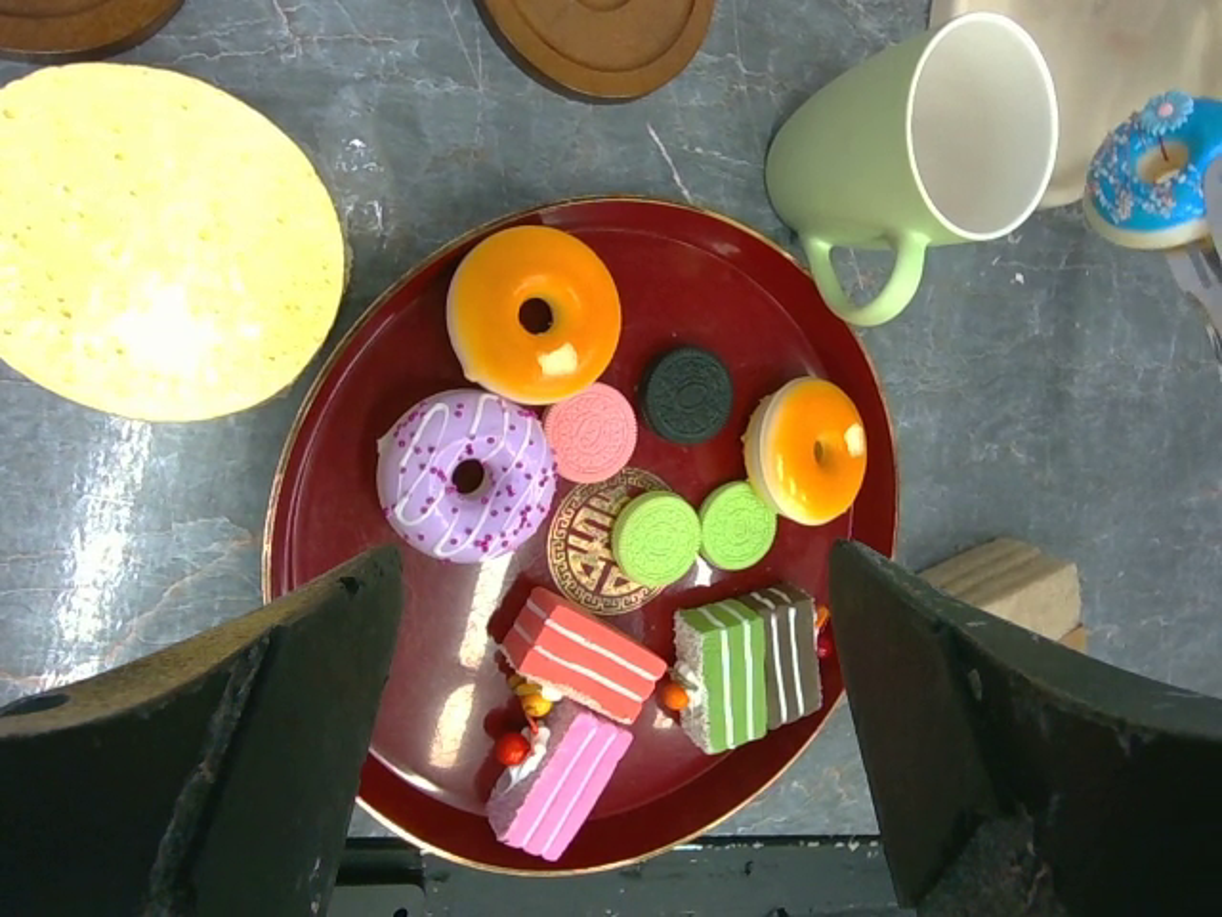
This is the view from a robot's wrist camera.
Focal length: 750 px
Please estimate how far the yellow disc seen at column 172, row 239 lies from the purple donut seen at column 464, row 425. Measure in meters. Approximately 0.109 metres.
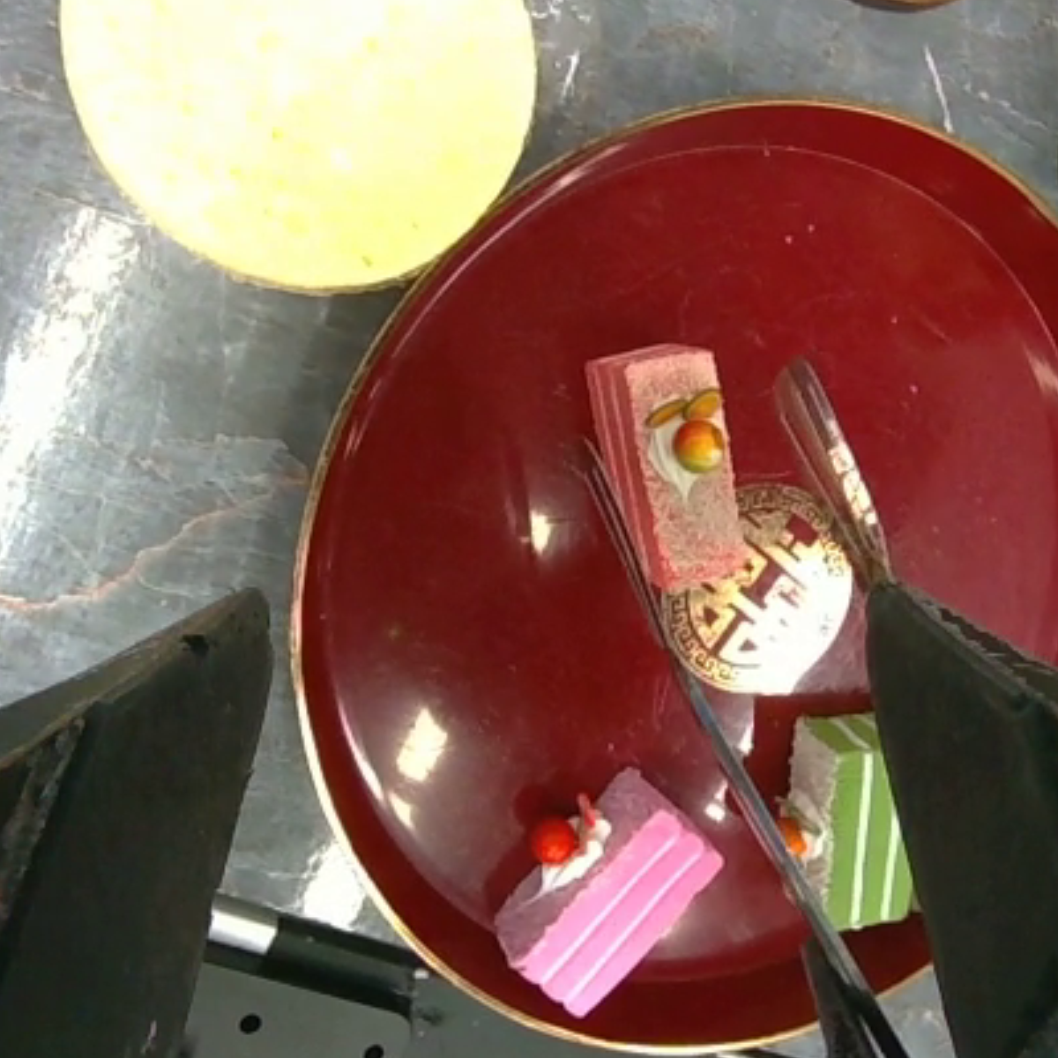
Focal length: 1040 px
Please estimate how far the cake slice seen at column 596, row 911 lies from the red tray seen at column 485, row 678. Measure in meters. Approximately 0.077 metres.
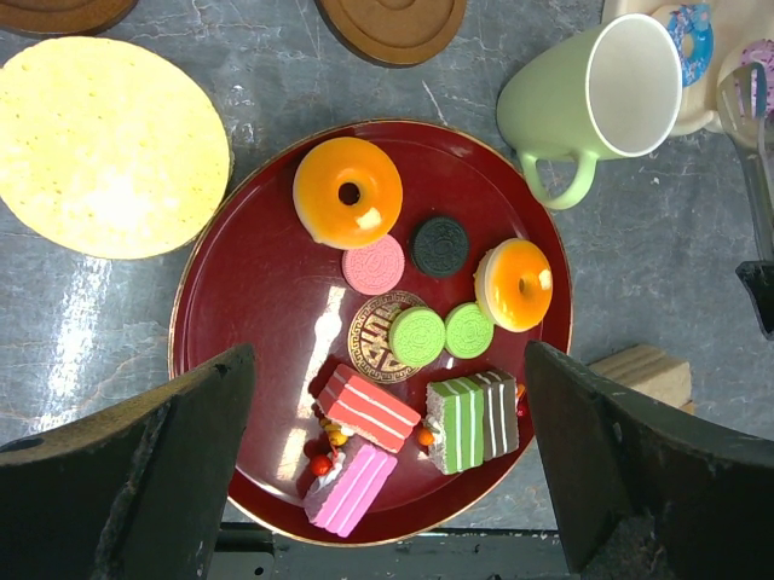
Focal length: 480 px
Please estimate how far the orange donut seen at column 347, row 190 lies from the yellow disc seen at column 116, row 157. Measure in meters. Approximately 0.125 metres.
